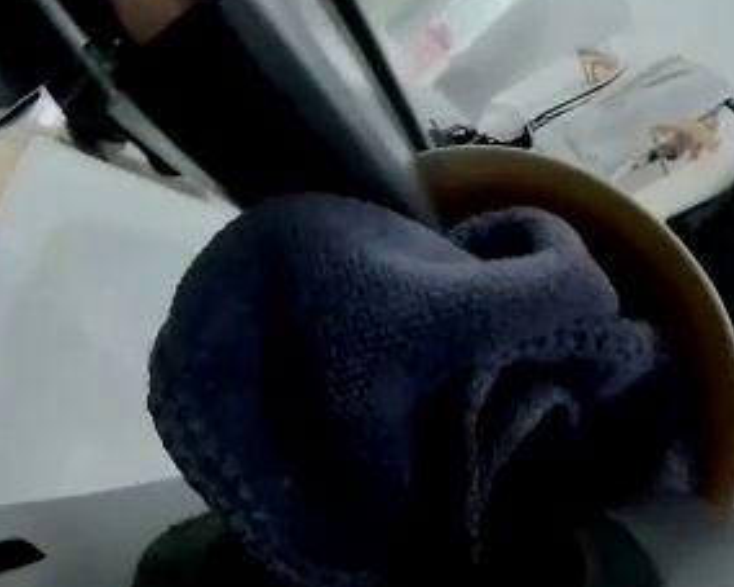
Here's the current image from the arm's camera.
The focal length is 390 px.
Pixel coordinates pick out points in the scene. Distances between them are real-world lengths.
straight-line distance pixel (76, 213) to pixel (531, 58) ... 1196 millimeters
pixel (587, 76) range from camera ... 705 millimeters
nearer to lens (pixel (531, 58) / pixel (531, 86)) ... pixel (531, 86)
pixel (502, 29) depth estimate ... 913 millimeters
